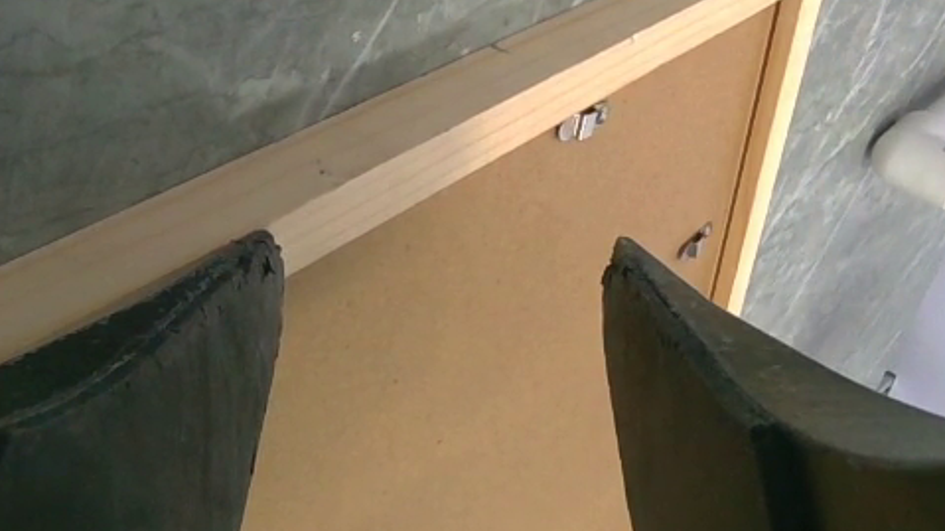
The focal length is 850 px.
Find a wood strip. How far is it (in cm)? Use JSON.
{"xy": [328, 182], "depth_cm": 15.9}
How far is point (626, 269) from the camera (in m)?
0.13
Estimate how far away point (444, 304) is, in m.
0.22
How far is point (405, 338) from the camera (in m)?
0.21
